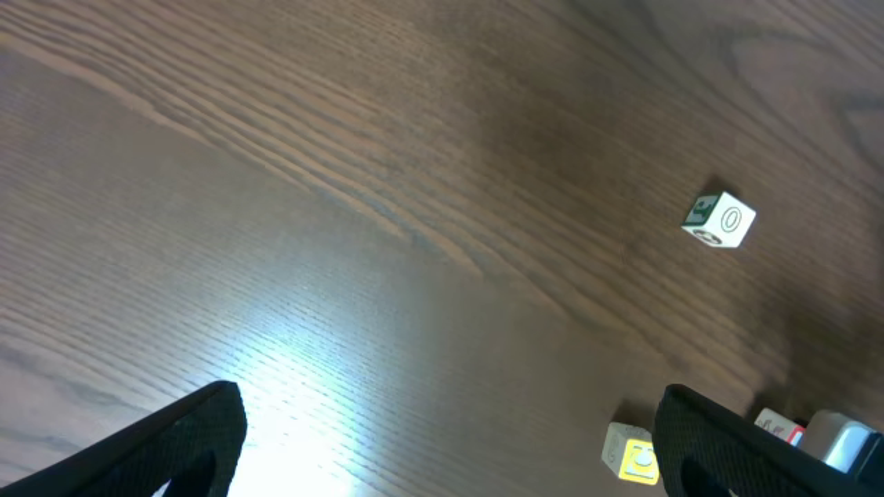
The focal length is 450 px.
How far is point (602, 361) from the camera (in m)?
0.345
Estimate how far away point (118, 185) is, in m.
0.312
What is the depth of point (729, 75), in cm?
35.0
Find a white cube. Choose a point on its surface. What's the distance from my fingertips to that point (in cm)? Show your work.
Where the fingertips would meet: pixel (440, 407), depth ≈ 9.5 cm
White cube: pixel (720, 220), depth ≈ 32.0 cm
Forward = object depth - fingertip depth = 32.0 - 9.5 = 22.5 cm
Right of the fingertips ≈ 19.9 cm
Down from the fingertips ≈ -5.4 cm
Straight-line distance = √(forward² + right² + down²) = √(22.5² + 19.9² + (-5.4)²) = 30.5 cm
